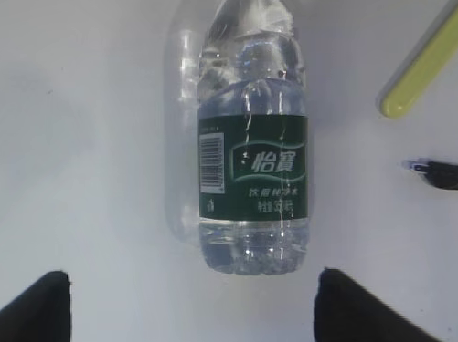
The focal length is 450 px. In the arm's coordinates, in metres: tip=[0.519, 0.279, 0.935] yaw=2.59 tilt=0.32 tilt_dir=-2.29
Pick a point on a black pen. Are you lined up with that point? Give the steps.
Black pen: at (445, 176)
Where the gripper would land: (175, 220)
Gap right in the image ≈ 0.167 m
Gap up in the image ≈ 0.030 m
Image right, in the arm's axes = (cos(yaw), sin(yaw)) = (cos(2.59), sin(2.59)) = (-0.852, 0.524)
Image up, in the arm's axes = (-sin(yaw), cos(yaw)) = (-0.524, -0.852)
Move = gap right × image right + gap up × image up = 0.167 × (-0.852, 0.524) + 0.030 × (-0.524, -0.852) = (-0.158, 0.062) m
New position = tip + move = (0.519, 0.279) + (-0.158, 0.062) = (0.361, 0.341) m
Distance to move = √((-0.158)² + 0.062²) = 0.170 m
Lined up (within 0.02 m)? 0.170 ≥ 0.02, so no
